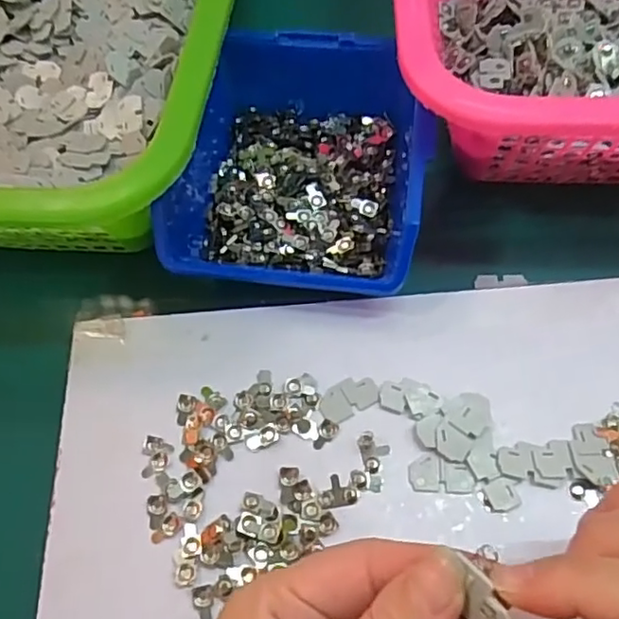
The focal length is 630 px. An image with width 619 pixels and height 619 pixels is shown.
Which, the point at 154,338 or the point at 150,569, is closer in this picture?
the point at 150,569

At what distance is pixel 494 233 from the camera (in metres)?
0.35

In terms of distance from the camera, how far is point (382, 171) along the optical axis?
0.34m

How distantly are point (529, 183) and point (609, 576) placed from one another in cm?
23.6

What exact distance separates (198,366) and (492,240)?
0.597 ft

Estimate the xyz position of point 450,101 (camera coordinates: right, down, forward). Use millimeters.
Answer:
(60, -88, 266)

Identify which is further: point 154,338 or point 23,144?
point 23,144

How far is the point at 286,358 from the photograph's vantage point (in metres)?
0.29

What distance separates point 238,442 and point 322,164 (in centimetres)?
16.0

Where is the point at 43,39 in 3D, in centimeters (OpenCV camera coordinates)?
(-17.1, -17.4, 40.2)

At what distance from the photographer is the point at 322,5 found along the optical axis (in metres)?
0.57

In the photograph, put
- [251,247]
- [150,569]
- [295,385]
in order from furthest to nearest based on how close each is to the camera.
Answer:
[251,247] > [295,385] > [150,569]

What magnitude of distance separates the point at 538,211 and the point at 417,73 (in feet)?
0.39

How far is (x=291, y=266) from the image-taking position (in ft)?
1.04

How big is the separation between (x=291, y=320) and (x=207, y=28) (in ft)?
0.46

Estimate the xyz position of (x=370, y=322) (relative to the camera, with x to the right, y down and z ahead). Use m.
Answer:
(0.029, 0.006, 0.298)

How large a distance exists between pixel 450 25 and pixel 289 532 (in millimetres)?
317

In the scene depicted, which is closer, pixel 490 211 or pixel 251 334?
pixel 251 334

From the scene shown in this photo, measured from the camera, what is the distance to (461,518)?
254mm

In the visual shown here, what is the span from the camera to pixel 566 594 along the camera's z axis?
0.15 m

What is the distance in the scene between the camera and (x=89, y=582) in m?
0.25

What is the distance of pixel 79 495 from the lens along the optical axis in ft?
0.87

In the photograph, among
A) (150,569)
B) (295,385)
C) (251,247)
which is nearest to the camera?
(150,569)
